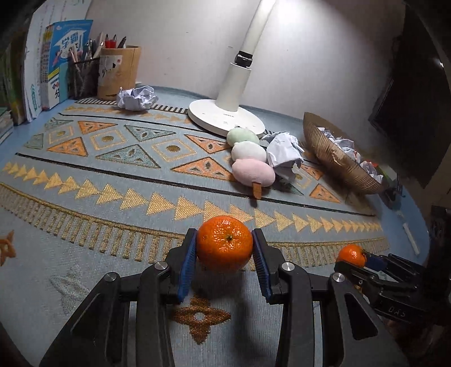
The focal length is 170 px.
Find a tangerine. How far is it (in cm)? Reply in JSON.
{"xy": [224, 242], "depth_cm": 9.9}
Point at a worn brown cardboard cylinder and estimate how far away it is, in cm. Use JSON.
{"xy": [118, 70], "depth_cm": 23.6}
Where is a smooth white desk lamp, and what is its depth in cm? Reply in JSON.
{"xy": [221, 115], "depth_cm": 30.6}
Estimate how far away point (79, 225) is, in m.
0.109
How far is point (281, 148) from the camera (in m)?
0.213
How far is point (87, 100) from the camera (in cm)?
26.0
